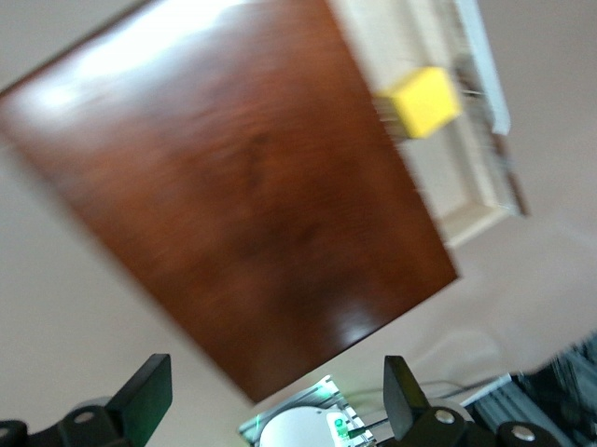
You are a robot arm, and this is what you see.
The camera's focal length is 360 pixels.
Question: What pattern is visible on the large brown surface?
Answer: A mottled wood grain

Question: I need to know which of the point at 379,304 and the point at 221,260 is farther from the camera.
Answer: The point at 379,304.

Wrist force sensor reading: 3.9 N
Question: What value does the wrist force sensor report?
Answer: The wrist force sensor reports 3.9 N.

Question: So how far away from us is the point at 128,263 in this picture? No need to be exact.
Answer: 30 cm.

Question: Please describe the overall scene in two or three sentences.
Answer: A piece of furniture with a glossy reddish-brown wooden top appears at an angle, with an open drawer holding a yellow block. Two dark gripper fingers reach in from the bottom edge of the view. Between them is a partly visible pale device with a green light, and the surrounding surface is pale and plain.

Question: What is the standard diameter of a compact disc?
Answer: 12 centimetres

Question: Checking: how far is the point at 92,56 from my camera right now? No need to be exact.
Answer: 24 cm.

Question: Camera-to-drawer at 466,178 range? No need to be exact.
Answer: 57 cm.

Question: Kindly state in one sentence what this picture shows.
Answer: The picture shows a tilted, slightly blurred view of a polished wooden cabinet with an open drawer containing a yellow block, seen from above a robot gripper.

